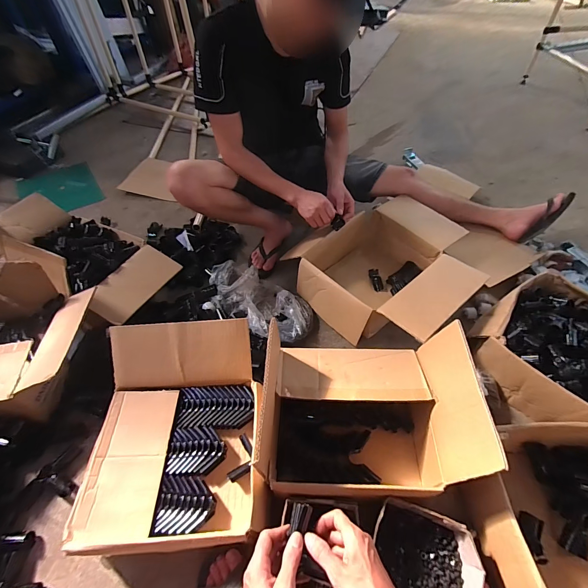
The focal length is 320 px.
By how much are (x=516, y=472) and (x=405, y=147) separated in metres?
1.372

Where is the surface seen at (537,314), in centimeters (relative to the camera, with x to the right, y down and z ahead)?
(58.6, 4.9, 77.0)

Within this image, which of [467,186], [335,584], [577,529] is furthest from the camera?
[467,186]

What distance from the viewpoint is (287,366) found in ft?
2.263

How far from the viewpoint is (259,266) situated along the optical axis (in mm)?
1072

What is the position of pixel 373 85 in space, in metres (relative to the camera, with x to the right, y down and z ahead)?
(0.506, -1.329, 2.037)

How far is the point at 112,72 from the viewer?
1994 mm

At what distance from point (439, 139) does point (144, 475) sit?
176.1 centimetres

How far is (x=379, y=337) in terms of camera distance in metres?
0.950

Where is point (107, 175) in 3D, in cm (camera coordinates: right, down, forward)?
(-87.8, -55.6, 150.6)

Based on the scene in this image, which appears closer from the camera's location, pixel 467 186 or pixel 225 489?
pixel 225 489

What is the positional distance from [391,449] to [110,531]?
0.554 metres

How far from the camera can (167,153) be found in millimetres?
1634

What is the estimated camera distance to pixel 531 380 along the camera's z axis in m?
0.698

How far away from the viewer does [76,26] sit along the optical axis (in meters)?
1.848

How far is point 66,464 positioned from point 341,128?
3.833ft

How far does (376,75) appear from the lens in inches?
83.32

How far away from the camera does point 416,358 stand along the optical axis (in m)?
0.695

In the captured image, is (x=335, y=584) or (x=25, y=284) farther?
(x=25, y=284)

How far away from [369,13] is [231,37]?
0.346 m

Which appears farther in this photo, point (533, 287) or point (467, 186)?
point (467, 186)

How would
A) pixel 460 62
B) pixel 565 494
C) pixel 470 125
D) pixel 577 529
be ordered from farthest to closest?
pixel 460 62 > pixel 470 125 > pixel 565 494 > pixel 577 529

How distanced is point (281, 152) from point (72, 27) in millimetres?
1885
